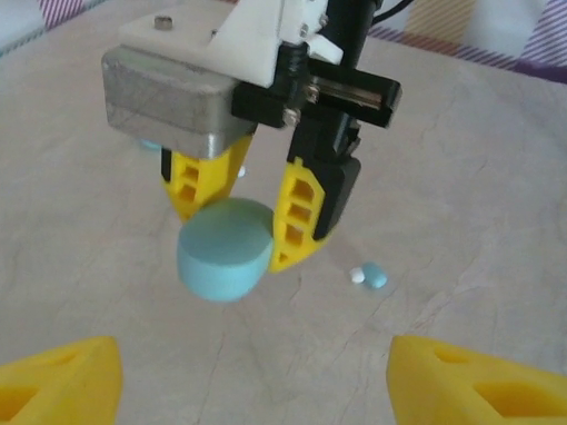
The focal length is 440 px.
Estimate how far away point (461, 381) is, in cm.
6.7
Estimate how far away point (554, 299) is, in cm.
33.6
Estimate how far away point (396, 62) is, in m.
0.59
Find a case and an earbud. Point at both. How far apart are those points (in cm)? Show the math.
Case: at (225, 249), depth ≈ 19.2 cm
Earbud: at (374, 277), depth ≈ 33.4 cm
Gap in the image plane ≈ 11.3 cm
Depth gap = 33.4 - 19.2 = 14.2 cm
Total distance = sqrt(gap in the image plane^2 + depth gap^2) = sqrt(11.3^2 + 14.2^2) = 18.1 cm
